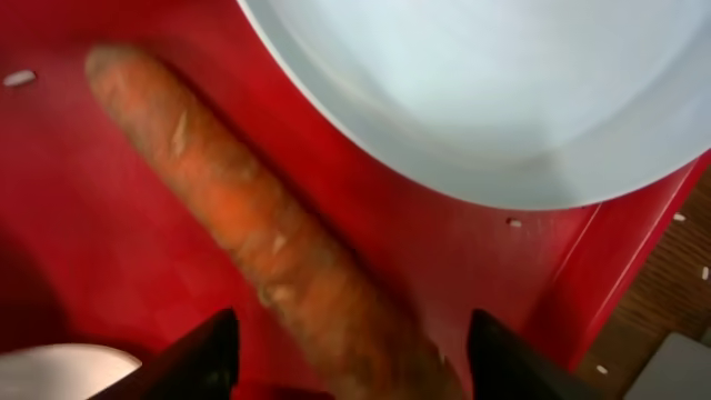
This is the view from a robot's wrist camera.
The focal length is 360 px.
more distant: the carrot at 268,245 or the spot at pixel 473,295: spot at pixel 473,295
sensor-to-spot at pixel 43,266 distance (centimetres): 9.7
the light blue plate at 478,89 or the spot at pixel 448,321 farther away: spot at pixel 448,321
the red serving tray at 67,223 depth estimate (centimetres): 9.6
